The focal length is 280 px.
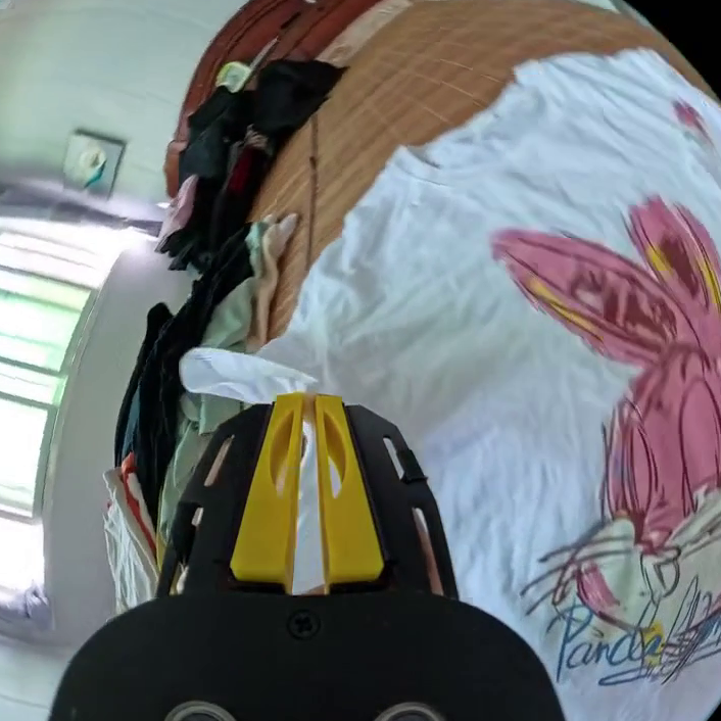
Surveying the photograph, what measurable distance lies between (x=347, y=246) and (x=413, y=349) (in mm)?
164

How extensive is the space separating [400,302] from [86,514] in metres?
1.644

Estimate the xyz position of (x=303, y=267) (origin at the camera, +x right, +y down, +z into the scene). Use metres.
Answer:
(-0.080, -0.140, 0.408)

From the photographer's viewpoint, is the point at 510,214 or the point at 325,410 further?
the point at 510,214

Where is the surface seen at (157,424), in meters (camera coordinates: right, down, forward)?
(-0.341, 0.099, 0.391)

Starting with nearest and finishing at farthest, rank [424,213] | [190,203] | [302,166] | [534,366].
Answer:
[534,366], [424,213], [302,166], [190,203]

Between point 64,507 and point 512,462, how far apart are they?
1.730m

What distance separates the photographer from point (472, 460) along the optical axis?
0.156 metres

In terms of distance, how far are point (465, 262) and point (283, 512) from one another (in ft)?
0.675

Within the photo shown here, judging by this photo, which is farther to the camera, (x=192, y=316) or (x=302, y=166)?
(x=302, y=166)

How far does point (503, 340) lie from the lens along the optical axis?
0.552 ft

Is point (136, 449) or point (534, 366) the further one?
point (136, 449)

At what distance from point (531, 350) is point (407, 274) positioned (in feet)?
0.403

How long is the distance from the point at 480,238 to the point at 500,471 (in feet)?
0.532

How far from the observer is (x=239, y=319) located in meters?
0.430

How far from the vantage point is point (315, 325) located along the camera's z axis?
0.295 meters

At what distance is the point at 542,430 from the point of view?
135mm

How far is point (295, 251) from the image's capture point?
452 mm

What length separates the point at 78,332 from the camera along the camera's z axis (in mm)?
1192

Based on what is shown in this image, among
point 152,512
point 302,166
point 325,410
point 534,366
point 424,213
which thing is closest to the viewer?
point 325,410

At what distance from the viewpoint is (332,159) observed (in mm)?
498

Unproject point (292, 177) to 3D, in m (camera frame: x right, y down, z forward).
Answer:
(-0.150, -0.470, 0.640)

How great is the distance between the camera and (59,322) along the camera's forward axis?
1139 millimetres
